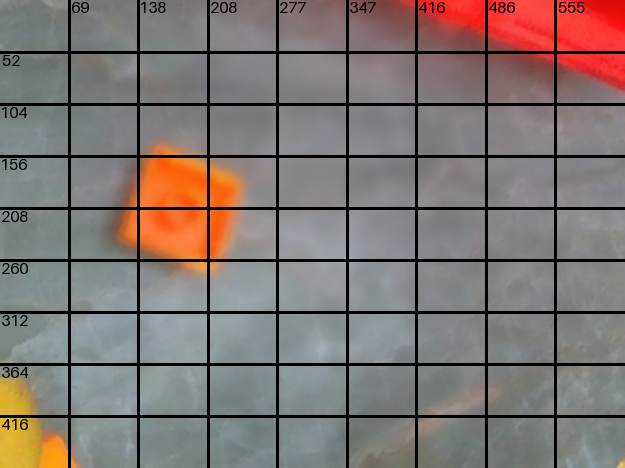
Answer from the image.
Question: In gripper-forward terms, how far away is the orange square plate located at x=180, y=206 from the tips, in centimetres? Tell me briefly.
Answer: Estimated 13.7 centimeters.

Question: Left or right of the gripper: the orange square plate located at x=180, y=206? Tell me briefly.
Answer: Should be left.

